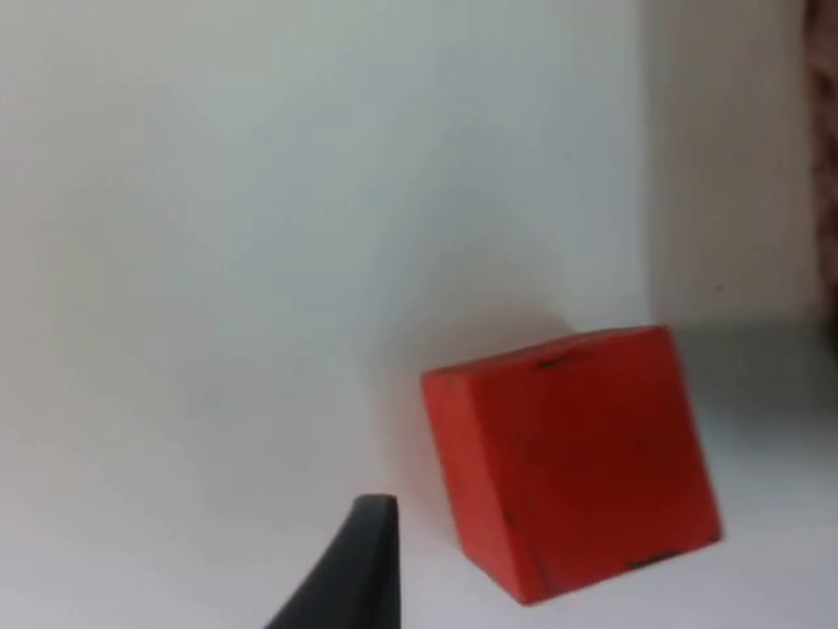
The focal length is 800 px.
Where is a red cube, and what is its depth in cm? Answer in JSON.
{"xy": [568, 446], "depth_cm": 16.8}
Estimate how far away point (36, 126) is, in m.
0.198
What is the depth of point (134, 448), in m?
0.196
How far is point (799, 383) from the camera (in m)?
0.237
